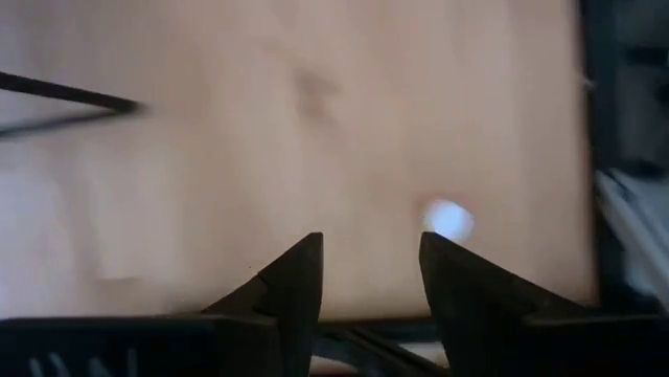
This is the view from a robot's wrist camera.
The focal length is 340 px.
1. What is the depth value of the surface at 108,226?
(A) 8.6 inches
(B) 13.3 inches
(B)
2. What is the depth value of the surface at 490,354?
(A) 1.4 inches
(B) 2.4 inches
(B)
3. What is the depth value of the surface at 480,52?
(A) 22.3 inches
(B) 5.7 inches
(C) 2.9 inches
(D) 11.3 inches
(D)
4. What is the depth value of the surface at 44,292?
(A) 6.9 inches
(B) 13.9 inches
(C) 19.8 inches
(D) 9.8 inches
(B)
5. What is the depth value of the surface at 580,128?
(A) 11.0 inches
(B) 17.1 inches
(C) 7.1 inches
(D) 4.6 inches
(A)
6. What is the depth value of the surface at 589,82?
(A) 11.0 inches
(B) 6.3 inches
(A)
